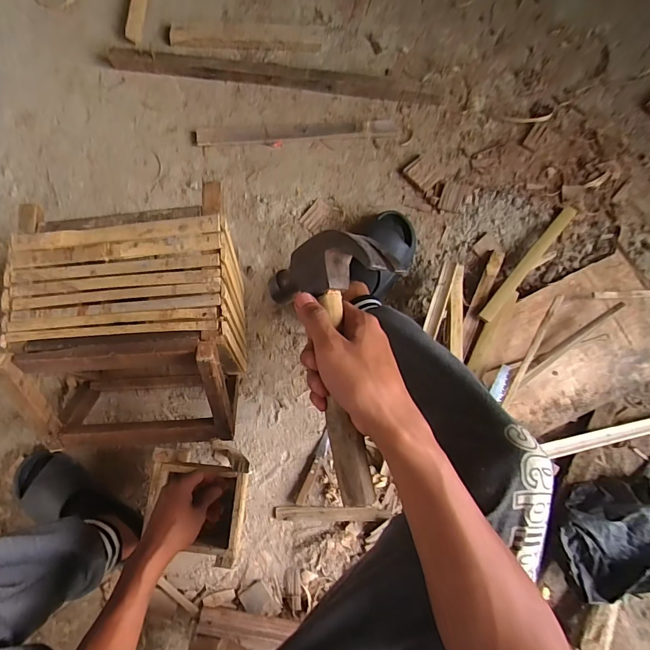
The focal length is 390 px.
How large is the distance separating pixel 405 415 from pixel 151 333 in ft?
1.165

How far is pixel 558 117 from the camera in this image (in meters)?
0.898

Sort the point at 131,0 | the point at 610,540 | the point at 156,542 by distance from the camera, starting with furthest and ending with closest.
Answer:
1. the point at 131,0
2. the point at 610,540
3. the point at 156,542

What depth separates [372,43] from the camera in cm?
90.9

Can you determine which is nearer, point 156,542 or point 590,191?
point 156,542

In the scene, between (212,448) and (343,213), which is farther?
(343,213)

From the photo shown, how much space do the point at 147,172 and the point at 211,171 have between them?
0.125m

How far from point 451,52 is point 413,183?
318 millimetres

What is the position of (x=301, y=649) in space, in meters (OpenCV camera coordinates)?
(-0.022, 0.289, 0.307)

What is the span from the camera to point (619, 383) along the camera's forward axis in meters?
0.750

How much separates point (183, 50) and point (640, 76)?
93.6 cm

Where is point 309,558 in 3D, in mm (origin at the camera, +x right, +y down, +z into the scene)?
(-29, 405, 619)

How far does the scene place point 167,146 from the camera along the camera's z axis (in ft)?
2.577

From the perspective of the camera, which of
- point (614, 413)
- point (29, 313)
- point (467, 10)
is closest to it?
point (29, 313)

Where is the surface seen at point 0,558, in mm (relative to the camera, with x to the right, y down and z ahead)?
(-352, 253, 346)

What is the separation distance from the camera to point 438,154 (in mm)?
850

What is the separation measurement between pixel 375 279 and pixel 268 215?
0.246m

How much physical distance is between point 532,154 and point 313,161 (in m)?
0.428

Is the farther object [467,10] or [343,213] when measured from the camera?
[467,10]

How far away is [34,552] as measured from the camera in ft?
1.226

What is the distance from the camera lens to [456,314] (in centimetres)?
71.0

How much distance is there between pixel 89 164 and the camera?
0.754 meters

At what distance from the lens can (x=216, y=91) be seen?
83.4 cm
